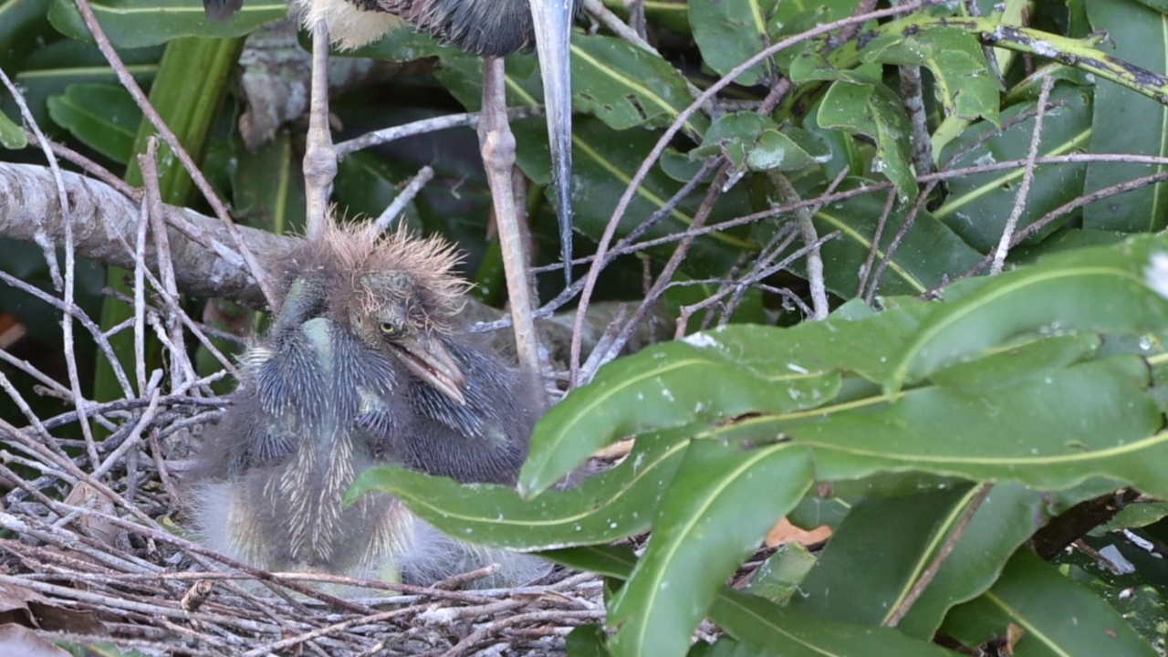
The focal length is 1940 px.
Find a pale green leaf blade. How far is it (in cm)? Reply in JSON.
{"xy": [545, 514], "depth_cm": 64.7}
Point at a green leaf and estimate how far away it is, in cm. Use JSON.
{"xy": [695, 395], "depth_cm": 60.0}
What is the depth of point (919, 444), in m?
0.60
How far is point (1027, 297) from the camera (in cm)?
56.7
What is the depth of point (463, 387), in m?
0.83
